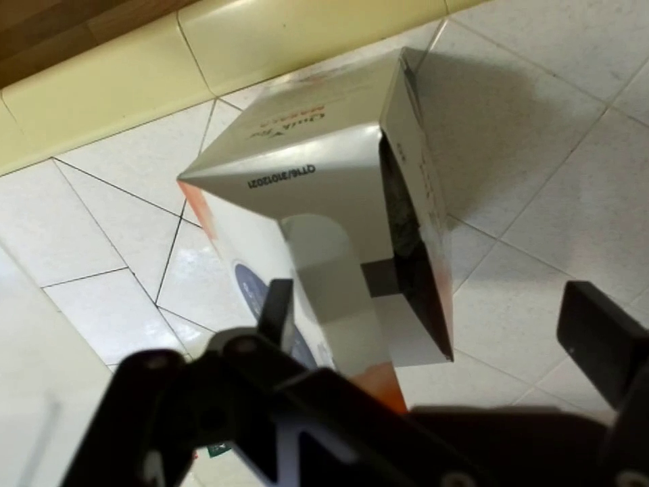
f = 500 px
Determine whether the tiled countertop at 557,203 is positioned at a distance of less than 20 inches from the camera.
Yes
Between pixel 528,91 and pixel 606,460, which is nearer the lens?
pixel 606,460
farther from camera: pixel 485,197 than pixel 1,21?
No
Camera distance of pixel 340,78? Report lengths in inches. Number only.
10.7
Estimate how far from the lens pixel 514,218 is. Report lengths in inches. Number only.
13.3
